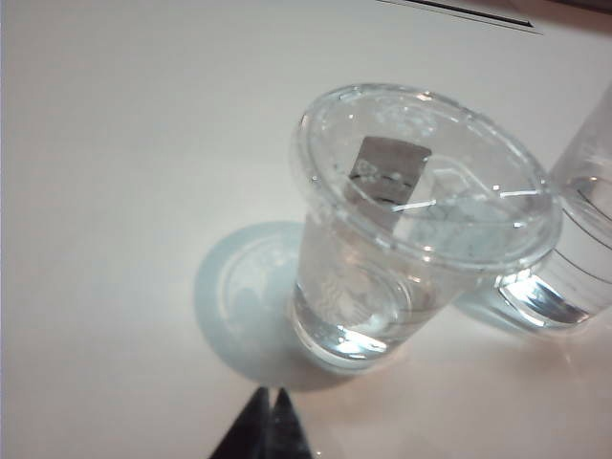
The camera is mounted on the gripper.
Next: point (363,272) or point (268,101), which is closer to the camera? Point (363,272).
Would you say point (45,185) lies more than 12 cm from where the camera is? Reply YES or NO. YES.
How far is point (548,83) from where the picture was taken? Roughly 50.7 cm.
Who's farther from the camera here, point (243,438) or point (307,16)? Point (307,16).
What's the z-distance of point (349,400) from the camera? Roughly 20.3 cm.
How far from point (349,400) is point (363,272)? Roughly 8.6 cm.
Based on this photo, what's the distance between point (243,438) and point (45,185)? Roughly 22.7 cm.
